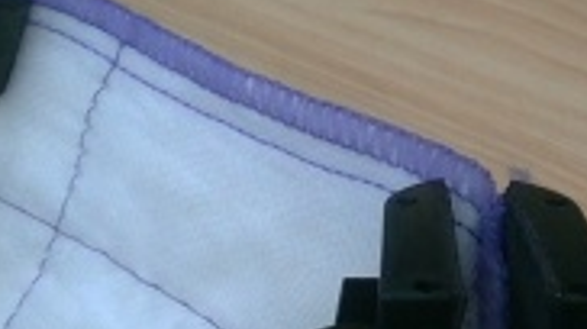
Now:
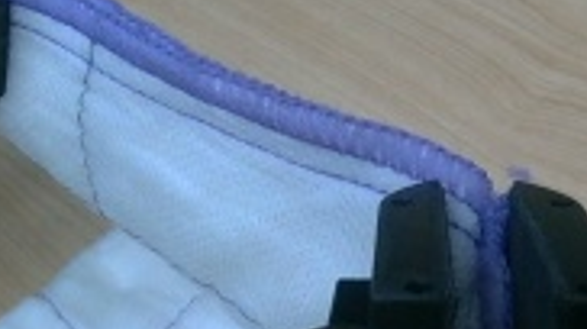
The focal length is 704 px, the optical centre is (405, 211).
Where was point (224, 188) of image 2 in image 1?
moved
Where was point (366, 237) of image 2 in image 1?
moved
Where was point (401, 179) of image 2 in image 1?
moved
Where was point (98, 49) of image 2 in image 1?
moved
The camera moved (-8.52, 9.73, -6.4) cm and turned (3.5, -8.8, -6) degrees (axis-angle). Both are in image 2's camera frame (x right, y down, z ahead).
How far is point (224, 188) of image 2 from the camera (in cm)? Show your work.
In image 1: it moved, so can't triangulate
Depth ~ 11.1 cm
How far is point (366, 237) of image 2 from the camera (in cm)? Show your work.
In image 1: it moved, so can't triangulate
Depth ~ 9.7 cm
